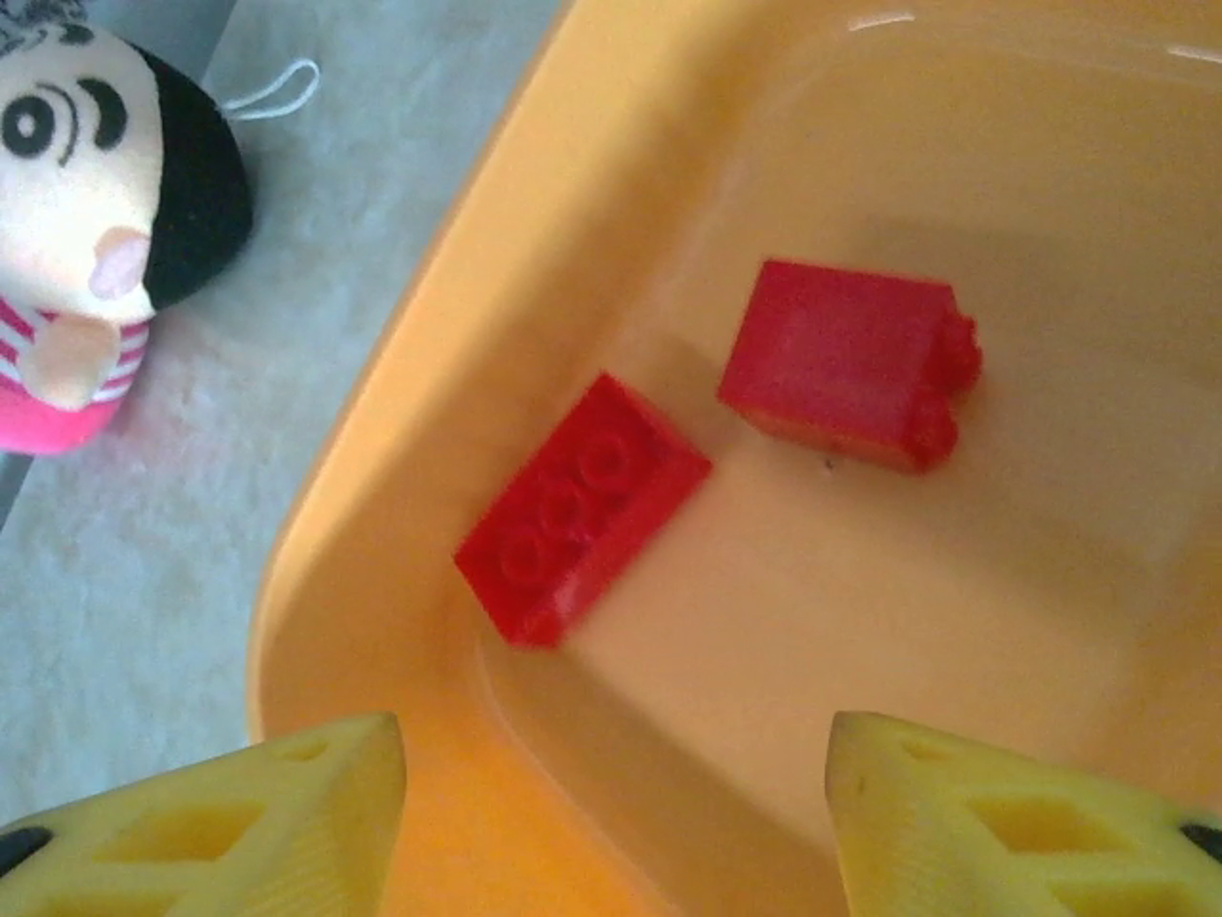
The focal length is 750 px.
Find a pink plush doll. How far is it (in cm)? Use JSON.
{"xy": [86, 211], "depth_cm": 26.0}
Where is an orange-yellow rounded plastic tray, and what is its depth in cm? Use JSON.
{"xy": [363, 497], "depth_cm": 17.7}
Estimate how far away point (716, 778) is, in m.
0.173
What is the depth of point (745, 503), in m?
0.182
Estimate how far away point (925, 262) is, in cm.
17.0
